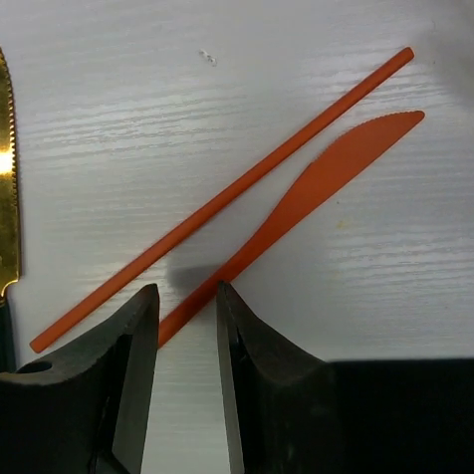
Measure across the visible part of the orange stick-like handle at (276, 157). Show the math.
True span ≈ 19.2 cm
Opposite edges: (32, 349), (412, 51)
Span in the image = sqrt((412 - 32)^2 + (349 - 51)^2) = 483 px
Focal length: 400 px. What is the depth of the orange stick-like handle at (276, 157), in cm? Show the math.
Distance from the camera = focal length * true span / span in the image = 400 * 19.2 / 483 = 15.9 cm
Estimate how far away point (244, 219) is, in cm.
14.9
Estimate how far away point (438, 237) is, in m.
0.138
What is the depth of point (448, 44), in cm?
12.2
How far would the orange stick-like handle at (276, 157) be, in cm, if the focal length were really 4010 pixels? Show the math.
Distance from the camera = focal length * true span / span in the image = 4010 * 19.2 / 483 = 159.4 cm
